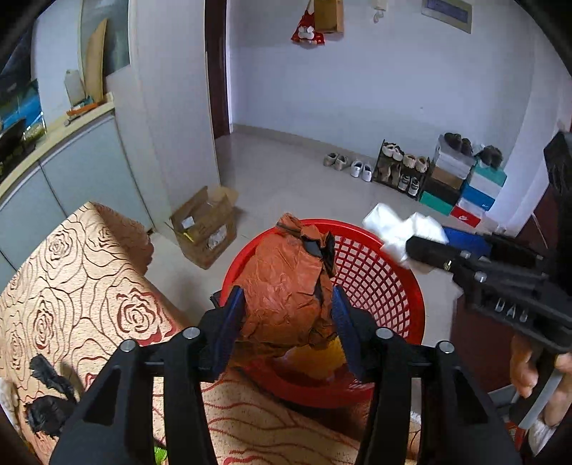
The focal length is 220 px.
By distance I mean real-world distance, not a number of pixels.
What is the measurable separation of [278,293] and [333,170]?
1.667m

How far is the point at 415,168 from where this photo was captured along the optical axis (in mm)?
1326

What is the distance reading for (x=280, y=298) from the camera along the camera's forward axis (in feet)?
0.336

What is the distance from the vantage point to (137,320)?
16.1 cm

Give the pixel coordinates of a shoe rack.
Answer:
(400,171)

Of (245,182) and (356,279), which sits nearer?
(356,279)

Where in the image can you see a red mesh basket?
[393,257]

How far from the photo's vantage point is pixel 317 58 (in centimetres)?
128.3

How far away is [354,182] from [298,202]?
0.501 meters

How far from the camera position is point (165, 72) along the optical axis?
50.4 centimetres

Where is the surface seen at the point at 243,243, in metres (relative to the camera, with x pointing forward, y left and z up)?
(1.106, 0.213, -0.029)

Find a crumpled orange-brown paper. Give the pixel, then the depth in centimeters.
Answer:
(286, 282), 10.6 centimeters

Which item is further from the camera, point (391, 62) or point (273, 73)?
point (273, 73)

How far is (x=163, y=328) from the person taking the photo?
0.525ft

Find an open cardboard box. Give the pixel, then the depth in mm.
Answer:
[207, 229], 904 mm

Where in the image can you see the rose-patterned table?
(89, 286)

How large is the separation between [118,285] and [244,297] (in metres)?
0.173

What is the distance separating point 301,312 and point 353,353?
0.033 metres

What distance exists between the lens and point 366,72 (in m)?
1.198

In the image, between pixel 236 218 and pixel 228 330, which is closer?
pixel 228 330

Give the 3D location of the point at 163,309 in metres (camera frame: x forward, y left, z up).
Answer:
(0.174, 0.113, -0.066)

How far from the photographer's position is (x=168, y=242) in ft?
3.547
